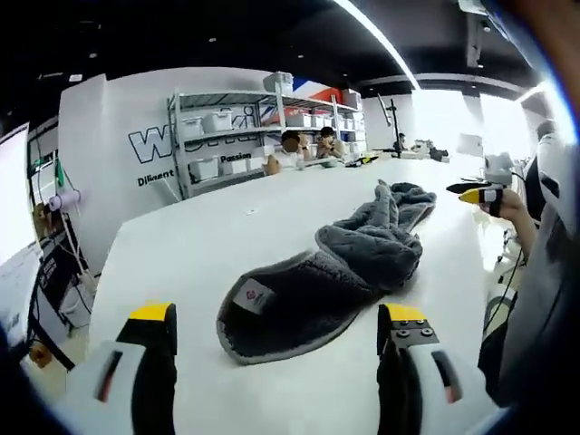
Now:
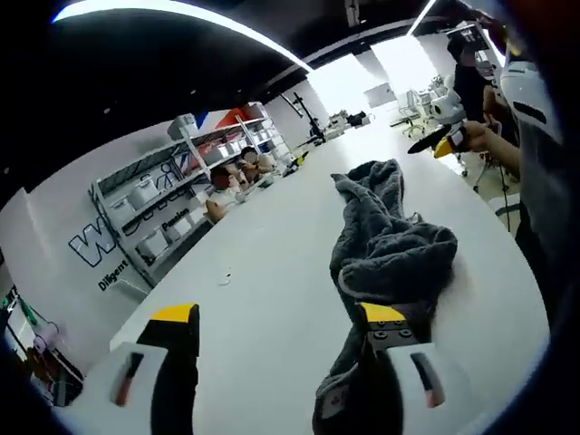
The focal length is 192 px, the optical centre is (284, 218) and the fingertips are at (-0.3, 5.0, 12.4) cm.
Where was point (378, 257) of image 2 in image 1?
[354, 231]
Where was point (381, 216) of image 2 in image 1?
[384, 217]
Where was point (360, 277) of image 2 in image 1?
[329, 233]
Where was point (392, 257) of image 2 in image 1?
[361, 235]
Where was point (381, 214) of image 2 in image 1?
[386, 217]
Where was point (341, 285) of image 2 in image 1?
[316, 235]
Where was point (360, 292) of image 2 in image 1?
[324, 244]
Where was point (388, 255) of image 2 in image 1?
[361, 233]
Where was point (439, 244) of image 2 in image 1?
[403, 246]
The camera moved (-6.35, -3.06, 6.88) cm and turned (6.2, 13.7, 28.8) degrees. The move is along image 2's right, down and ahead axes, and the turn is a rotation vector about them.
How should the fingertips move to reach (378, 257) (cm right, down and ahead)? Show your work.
Same point in image 1: (354, 231)
Lens distortion: too large to triangulate
Depth by eye: about 18.2 cm
Right of the camera: about 10.0 cm
Down from the camera: about 4.1 cm
Offset = (right, down, depth) - fingertips = (10.0, 4.1, 18.2) - (-0.3, 5.0, 12.4) = (10.3, -0.9, 5.8) cm
Is that point where the fingertips would close? no
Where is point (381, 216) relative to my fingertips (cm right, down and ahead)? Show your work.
Same point in image 1: (384, 217)
Lens distortion: small
Corrected for the turn = (384, 217) rotated by (-6.2, -13.7, -28.8) degrees = (326, 203)
Parallax in x = 326 - 381 = -55 px
Pixels from centre = 326 - 284 = 42 px
Depth = (focal length * move right - pixels from centre * move ahead) / parallax = (192 * (-6.35) - 42 * 6.88) / (-55) = (-1219.2 - 288.96) / (-55) = -1508.16 / (-55) = 27.4 cm
Right of the camera: about 15.1 cm
Down from the camera: about -0.4 cm
Offset = (right, down, depth) - fingertips = (15.1, -0.4, 27.4) - (-0.3, 5.0, 12.4) = (15.4, -5.4, 15.0) cm
Is that point where the fingertips would close? no
